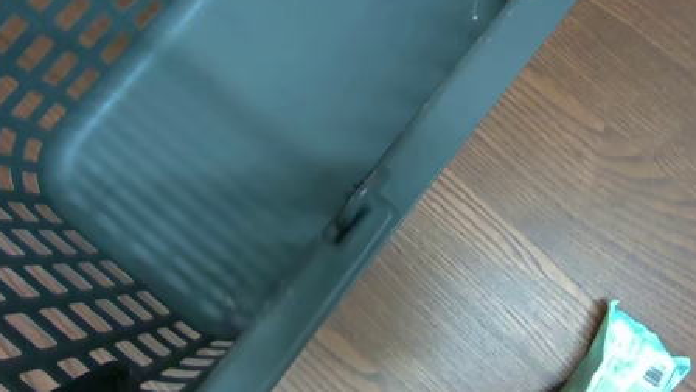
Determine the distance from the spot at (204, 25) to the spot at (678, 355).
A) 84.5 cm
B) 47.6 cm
B
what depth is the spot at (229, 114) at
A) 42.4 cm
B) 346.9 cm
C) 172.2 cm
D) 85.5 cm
A
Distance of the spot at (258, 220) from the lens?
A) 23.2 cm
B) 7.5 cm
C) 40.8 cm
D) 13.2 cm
C
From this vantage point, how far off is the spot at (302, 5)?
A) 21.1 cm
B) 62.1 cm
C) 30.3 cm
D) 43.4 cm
D
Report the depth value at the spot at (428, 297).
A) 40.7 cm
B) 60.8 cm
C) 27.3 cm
A
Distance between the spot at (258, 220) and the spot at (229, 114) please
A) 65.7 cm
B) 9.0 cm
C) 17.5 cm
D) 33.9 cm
B
